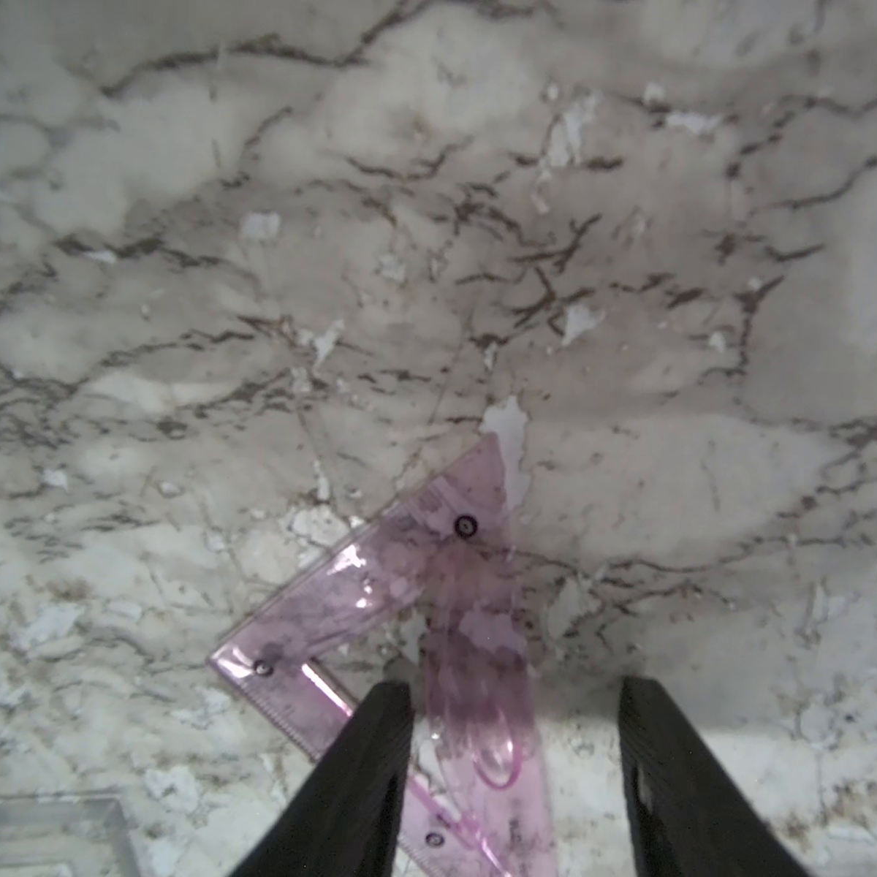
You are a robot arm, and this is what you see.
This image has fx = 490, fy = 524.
Looking down the gripper's axis, the fingertips are behind the long pink straight ruler near x=438, y=549 by 0.7 centimetres.
Compared with the fingertips, the long pink straight ruler near x=438, y=549 sits off to the side by 1.2 centimetres to the left.
